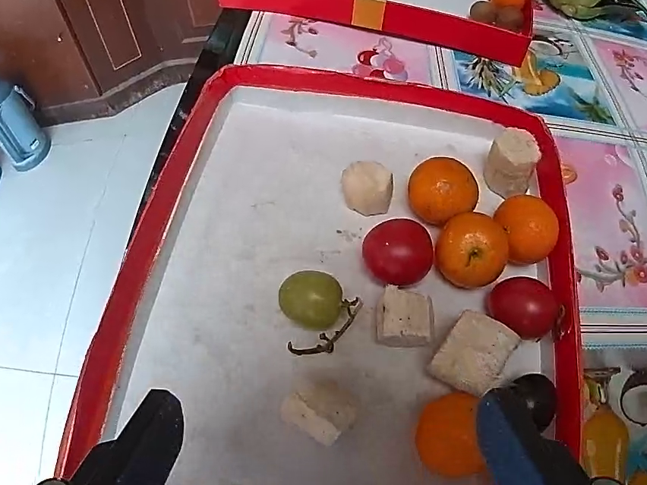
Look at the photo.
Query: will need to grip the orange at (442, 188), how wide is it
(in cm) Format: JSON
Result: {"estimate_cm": 3.6}
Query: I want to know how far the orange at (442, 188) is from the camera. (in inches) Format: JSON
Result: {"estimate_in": 8.6}
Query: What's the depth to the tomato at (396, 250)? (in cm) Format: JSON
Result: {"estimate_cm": 20.7}
